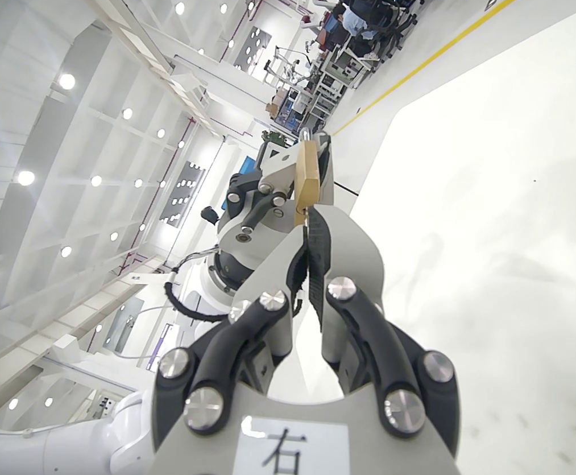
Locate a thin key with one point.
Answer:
(302,218)

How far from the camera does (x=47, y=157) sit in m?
3.84

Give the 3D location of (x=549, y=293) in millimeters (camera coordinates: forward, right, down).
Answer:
(192, 200, 43)

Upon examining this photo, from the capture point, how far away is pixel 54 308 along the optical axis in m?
5.28

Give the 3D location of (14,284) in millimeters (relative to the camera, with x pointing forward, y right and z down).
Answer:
(4174, -4345, 754)

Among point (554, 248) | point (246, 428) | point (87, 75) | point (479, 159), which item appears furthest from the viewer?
point (87, 75)

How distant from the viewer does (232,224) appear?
224 mm

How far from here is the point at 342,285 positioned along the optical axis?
101 millimetres

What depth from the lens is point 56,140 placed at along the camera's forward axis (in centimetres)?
385.5

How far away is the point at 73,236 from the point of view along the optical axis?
509.7cm

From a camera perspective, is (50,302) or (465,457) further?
(50,302)

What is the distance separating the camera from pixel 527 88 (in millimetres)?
277

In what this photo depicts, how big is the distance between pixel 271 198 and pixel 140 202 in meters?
7.37

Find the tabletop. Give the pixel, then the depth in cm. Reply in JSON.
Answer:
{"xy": [526, 176], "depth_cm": 24.4}

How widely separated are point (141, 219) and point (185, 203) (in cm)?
117.0

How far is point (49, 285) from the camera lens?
5.02 metres

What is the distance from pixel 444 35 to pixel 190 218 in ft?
20.70

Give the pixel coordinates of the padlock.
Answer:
(306, 173)

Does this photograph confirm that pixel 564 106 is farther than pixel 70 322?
No

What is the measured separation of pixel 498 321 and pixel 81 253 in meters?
6.88
